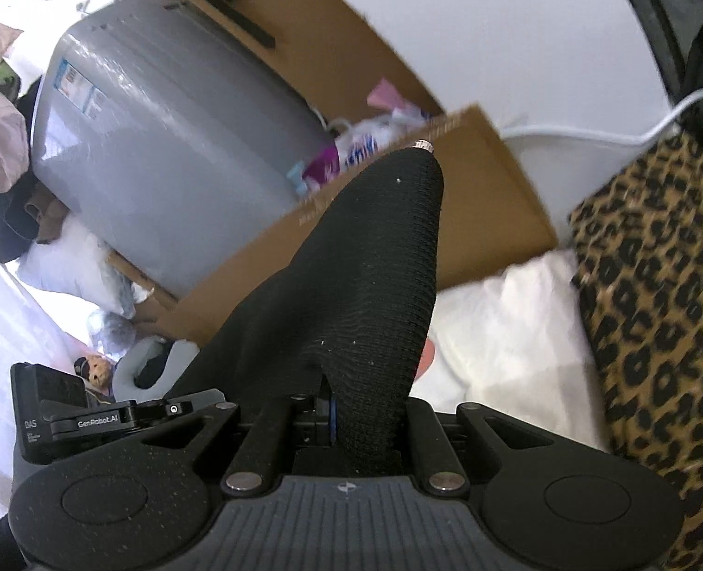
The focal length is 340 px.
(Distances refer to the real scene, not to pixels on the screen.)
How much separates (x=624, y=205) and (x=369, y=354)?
0.888ft

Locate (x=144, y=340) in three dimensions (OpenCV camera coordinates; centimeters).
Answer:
(-59.1, 15.1, 85.5)

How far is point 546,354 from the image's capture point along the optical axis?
27.9cm

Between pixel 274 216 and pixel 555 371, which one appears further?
pixel 274 216

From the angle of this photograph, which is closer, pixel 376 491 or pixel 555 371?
pixel 376 491

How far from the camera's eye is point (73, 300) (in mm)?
738

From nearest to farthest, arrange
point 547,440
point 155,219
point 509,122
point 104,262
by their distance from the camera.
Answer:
1. point 547,440
2. point 509,122
3. point 155,219
4. point 104,262

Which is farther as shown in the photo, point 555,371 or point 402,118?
point 402,118

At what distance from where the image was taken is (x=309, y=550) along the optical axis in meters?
0.038

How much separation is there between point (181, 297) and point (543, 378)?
807mm

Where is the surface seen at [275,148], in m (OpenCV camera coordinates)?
(-0.135, -0.247, 0.579)

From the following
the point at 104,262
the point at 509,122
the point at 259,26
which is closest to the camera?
the point at 509,122

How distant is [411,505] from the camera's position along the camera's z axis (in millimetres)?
48

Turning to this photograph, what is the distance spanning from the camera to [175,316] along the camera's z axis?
78.2 centimetres

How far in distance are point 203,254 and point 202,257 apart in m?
0.013

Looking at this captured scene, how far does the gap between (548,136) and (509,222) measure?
10.0 centimetres

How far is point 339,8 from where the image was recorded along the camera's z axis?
46.1 centimetres

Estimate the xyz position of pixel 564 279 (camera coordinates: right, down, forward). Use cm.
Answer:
(21.6, -0.8, 30.4)

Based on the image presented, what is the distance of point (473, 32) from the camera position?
224 mm

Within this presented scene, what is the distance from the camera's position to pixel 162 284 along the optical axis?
2.568 feet

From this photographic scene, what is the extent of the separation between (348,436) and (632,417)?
18.6cm

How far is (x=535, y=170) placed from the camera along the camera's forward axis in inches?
11.85

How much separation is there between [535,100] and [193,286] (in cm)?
75.7
